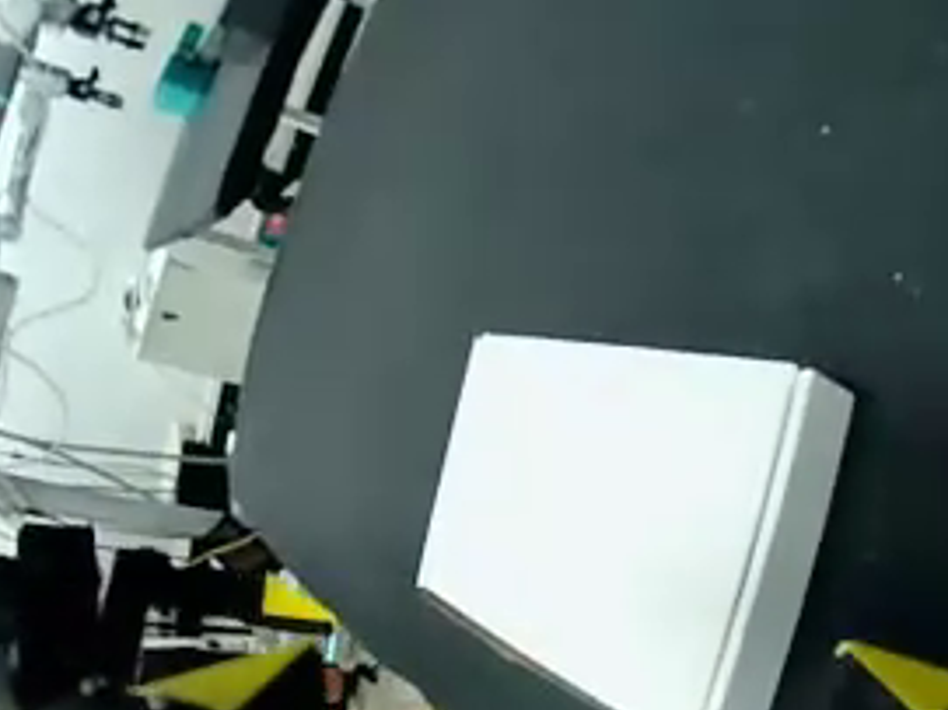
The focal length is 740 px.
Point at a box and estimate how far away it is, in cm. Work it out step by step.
Pixel: (631, 508)
Endpoints: (581, 692), (670, 351)
Apparent size = √((670 − 581)² + (692 − 351)²) = 352 px
Actual size ≈ 14.8 cm
Depth = focal length × actual size / apparent size = 740 × 14.8 / 352 = 31.1 cm
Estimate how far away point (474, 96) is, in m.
0.57
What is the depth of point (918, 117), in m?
0.28
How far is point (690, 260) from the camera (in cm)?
35.6
